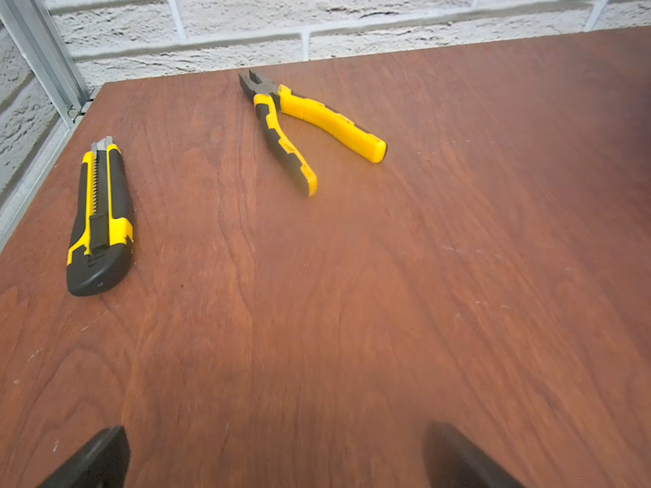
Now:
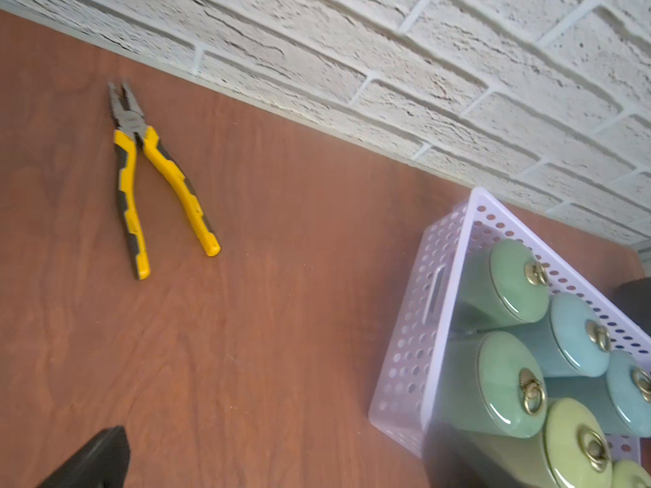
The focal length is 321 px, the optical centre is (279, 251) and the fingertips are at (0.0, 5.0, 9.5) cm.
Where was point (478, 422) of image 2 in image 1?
out of view
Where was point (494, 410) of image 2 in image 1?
out of view
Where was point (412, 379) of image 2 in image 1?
out of view
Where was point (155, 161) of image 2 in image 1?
[294, 104]
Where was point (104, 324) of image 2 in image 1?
[285, 240]
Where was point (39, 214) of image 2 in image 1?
[207, 174]
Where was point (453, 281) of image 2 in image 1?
out of view
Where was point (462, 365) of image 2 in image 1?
out of view
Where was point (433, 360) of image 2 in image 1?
out of view
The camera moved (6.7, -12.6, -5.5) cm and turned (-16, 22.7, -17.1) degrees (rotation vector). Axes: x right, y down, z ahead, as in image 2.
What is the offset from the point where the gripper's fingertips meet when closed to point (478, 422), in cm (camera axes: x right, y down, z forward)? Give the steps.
In image 1: out of view, so can't triangulate
Depth ≈ 26.4 cm
Right of the camera ≈ 16.4 cm
Down from the camera ≈ 13.2 cm
Offset = (right, down, depth) - fingertips = (16.4, 13.2, 26.4) - (0.0, 5.0, 9.5) = (16.4, 8.2, 16.9) cm
Would closing now pinch that exact spot? no
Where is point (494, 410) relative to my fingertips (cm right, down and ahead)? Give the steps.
In image 1: out of view, so can't triangulate
Depth ≈ 25.7 cm
Right of the camera ≈ 17.3 cm
Down from the camera ≈ 11.9 cm
Offset = (right, down, depth) - fingertips = (17.3, 11.9, 25.7) - (0.0, 5.0, 9.5) = (17.3, 6.9, 16.2) cm
Would closing now pinch that exact spot? no
